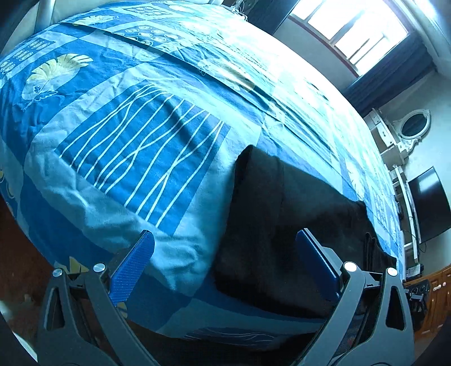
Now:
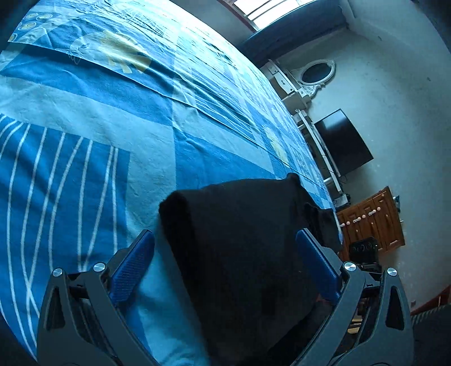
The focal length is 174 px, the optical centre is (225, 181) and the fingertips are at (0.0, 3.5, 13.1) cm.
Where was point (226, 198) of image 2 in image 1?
[282, 174]
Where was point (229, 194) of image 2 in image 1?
[285, 173]
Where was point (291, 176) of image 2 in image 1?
[357, 202]
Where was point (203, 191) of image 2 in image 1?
[267, 157]
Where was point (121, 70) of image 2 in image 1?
[232, 87]
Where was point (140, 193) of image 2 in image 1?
[230, 146]
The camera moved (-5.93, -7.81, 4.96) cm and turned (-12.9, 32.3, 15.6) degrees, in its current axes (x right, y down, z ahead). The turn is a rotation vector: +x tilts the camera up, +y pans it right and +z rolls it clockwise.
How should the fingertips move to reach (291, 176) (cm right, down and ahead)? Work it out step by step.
Same point in image 1: (357, 202)
Lens distortion: too large to triangulate
Depth by eye ≈ 33.9 cm
Right of the camera ≈ 13.5 cm
Down from the camera ≈ -1.0 cm
Offset = (right, down, depth) - fingertips = (13.5, -1.0, 33.9) - (0.0, 3.5, 13.1) = (13.5, -4.5, 20.8) cm
Would closing now pinch that exact spot? no
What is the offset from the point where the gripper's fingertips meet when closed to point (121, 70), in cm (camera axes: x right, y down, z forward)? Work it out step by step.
Same point in image 1: (232, 87)
Lens distortion: too large to triangulate
Depth by eye ≈ 14.2 cm
Right of the camera ≈ -12.0 cm
Down from the camera ≈ -12.8 cm
Offset = (right, down, depth) - fingertips = (-12.0, -12.8, 14.2) - (0.0, 3.5, 13.1) = (-12.0, -16.3, 1.1) cm
Would closing now pinch that exact spot? no
